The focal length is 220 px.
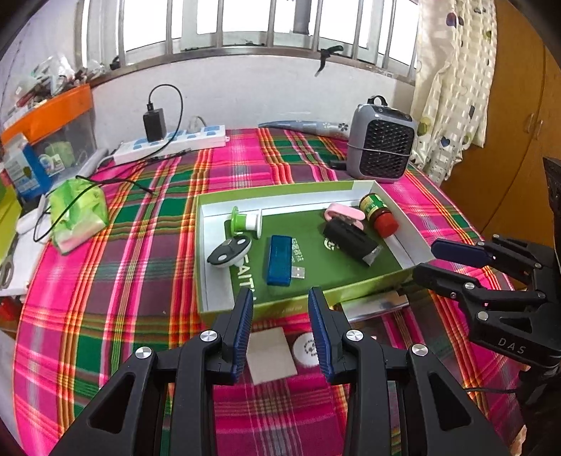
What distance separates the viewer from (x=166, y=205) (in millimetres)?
271

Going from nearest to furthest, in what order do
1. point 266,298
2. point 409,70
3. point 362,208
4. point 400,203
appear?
point 266,298 < point 362,208 < point 400,203 < point 409,70

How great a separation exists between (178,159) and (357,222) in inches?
13.24

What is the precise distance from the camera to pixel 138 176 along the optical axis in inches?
13.06

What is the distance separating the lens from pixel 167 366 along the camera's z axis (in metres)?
0.060

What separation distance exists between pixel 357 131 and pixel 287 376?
1.062ft

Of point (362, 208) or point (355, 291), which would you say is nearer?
point (355, 291)

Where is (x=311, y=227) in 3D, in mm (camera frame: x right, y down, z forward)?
(37, -1, 259)

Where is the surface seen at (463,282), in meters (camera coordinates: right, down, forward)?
(0.124, 0.035, 0.107)

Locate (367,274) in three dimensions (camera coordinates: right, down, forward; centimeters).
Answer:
(9.2, 4.8, 21.6)

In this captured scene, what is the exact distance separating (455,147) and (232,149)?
3.062 feet

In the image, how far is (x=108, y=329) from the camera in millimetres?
145

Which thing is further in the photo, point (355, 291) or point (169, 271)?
point (169, 271)

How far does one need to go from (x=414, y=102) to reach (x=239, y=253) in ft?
2.446

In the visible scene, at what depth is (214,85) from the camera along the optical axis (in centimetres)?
49.5

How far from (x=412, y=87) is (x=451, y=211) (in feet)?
2.048

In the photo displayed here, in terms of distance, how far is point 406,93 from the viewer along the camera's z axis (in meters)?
0.631

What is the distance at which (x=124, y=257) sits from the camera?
207mm

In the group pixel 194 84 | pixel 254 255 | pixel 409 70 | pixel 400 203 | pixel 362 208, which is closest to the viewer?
pixel 254 255

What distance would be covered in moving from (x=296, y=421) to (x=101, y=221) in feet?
1.033

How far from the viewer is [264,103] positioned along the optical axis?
56.9cm

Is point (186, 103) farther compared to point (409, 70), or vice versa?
point (409, 70)

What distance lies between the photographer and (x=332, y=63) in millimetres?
523
